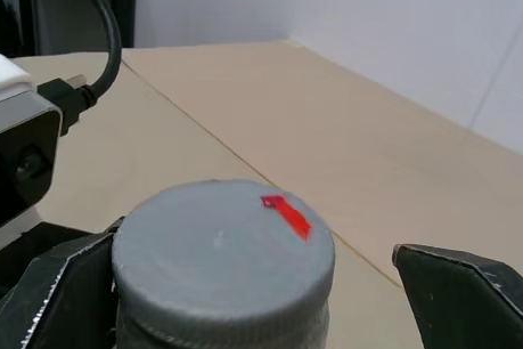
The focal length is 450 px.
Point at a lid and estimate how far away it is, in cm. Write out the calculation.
Location: (223, 256)
Endpoints: (113, 265), (333, 265)
Span in pixels = 333 - 113 = 220 px
Actual span: about 4.5 cm
Depth = focal length * actual span / span in pixels = 450 * 4.5 / 220 = 9.2 cm
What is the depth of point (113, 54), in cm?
19.5
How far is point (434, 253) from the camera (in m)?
0.088
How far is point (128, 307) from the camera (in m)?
0.086
